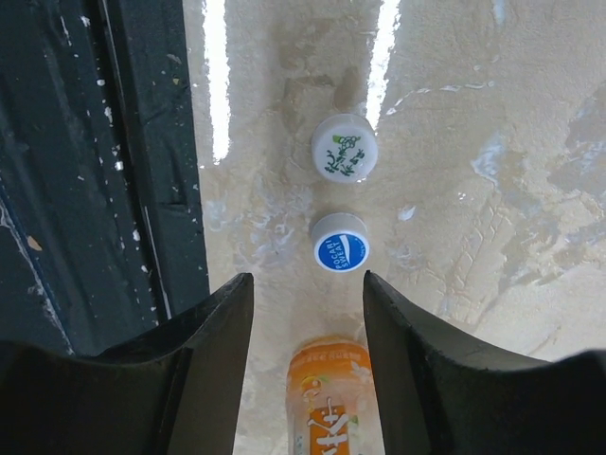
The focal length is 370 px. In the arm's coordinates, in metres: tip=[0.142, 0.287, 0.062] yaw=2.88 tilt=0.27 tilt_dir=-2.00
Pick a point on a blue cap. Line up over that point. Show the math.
Blue cap: at (341, 245)
Spot straight below the gripper: (303, 207)
Gap right in the image ≈ 0.019 m
Gap up in the image ≈ -0.014 m
Image right, in the arm's axes = (cos(yaw), sin(yaw)) = (cos(2.88), sin(2.88)) = (-0.966, 0.259)
Image up, in the arm's axes = (-sin(yaw), cos(yaw)) = (-0.259, -0.966)
Move = gap right × image right + gap up × image up = 0.019 × (-0.966, 0.259) + (-0.014) × (-0.259, -0.966) = (-0.015, 0.018) m
Goal = tip + move = (0.142, 0.287) + (-0.015, 0.018) = (0.127, 0.305) m
Length of the move = √((-0.015)² + 0.018²) = 0.023 m
Lined up to begin with (within 0.02 m)? 0.023 ≥ 0.02, so no
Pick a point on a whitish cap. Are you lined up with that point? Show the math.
Whitish cap: at (344, 148)
Spot straight below the gripper: (303, 207)
Gap right in the image ≈ 0.018 m
Gap up in the image ≈ 0.037 m
Image right, in the arm's axes = (cos(yaw), sin(yaw)) = (cos(2.88), sin(2.88)) = (-0.966, 0.259)
Image up, in the arm's axes = (-sin(yaw), cos(yaw)) = (-0.259, -0.966)
Move = gap right × image right + gap up × image up = 0.018 × (-0.966, 0.259) + 0.037 × (-0.259, -0.966) = (-0.027, -0.031) m
Goal = tip + move = (0.142, 0.287) + (-0.027, -0.031) = (0.115, 0.256) m
Length of the move = √((-0.027)² + (-0.031)²) = 0.041 m
Lined up (within 0.02 m)? 0.041 ≥ 0.02, so no
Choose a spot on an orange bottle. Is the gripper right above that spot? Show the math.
Orange bottle: at (331, 398)
Spot straight below the gripper: (303, 207)
Gap right in the image ≈ 0.014 m
Gap up in the image ≈ -0.103 m
Image right, in the arm's axes = (cos(yaw), sin(yaw)) = (cos(2.88), sin(2.88)) = (-0.966, 0.259)
Image up, in the arm's axes = (-sin(yaw), cos(yaw)) = (-0.259, -0.966)
Move = gap right × image right + gap up × image up = 0.014 × (-0.966, 0.259) + (-0.103) × (-0.259, -0.966) = (0.013, 0.103) m
Goal = tip + move = (0.142, 0.287) + (0.013, 0.103) = (0.155, 0.390) m
Length of the move = √(0.013² + 0.103²) = 0.104 m
Lined up (within 0.02 m)? 0.104 ≥ 0.02, so no
